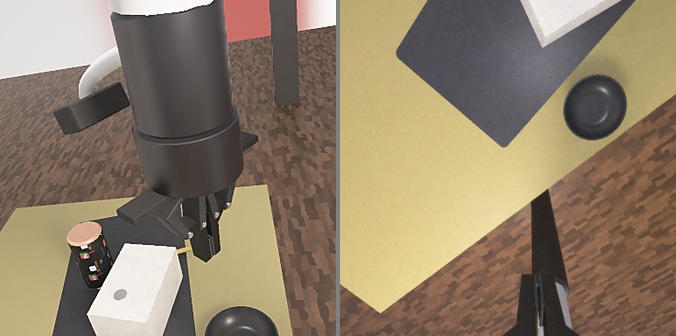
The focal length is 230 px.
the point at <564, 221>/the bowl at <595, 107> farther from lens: The point at <564, 221>
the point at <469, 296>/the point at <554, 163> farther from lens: The point at <469, 296>
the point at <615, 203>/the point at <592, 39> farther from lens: The point at <615, 203>
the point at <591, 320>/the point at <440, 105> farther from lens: The point at <591, 320>
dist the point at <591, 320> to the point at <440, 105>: 1.905 meters
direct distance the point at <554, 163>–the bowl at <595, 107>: 0.131 meters
